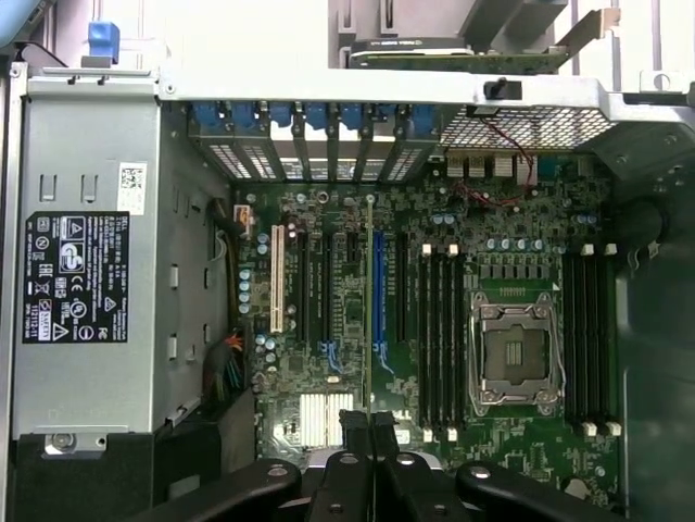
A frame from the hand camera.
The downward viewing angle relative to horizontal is 81 deg.
